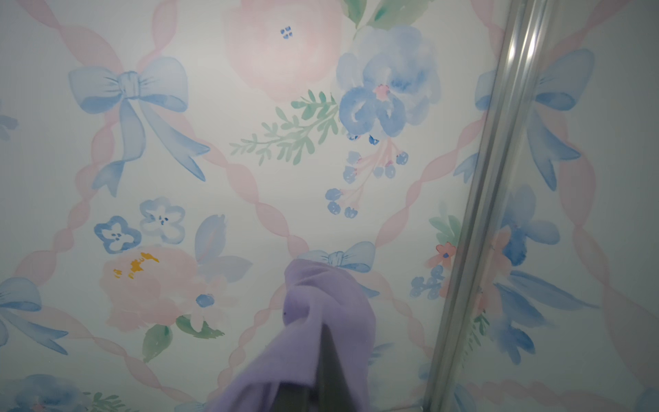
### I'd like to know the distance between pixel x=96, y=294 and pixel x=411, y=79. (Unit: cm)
Around 58.9 cm, point to point.

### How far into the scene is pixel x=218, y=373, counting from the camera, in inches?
18.3 in from the camera.

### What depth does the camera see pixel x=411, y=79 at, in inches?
I'd estimate 13.1 in.

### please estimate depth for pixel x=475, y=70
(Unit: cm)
I'd say 33.6 cm.

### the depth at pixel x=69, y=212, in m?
It's 0.339 m away.

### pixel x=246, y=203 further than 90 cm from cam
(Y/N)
N

